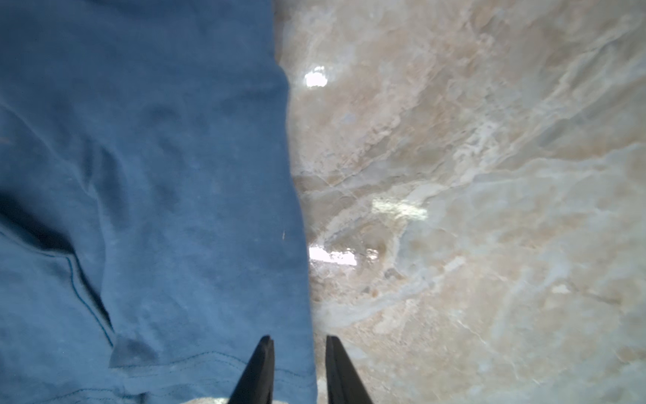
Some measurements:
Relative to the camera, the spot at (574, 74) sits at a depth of 0.108m.
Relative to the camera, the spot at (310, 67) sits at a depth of 0.107m.
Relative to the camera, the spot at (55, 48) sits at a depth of 0.095m.
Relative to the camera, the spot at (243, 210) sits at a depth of 0.122m.
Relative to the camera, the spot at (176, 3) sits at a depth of 0.092m.
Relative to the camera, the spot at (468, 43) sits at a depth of 0.105m.
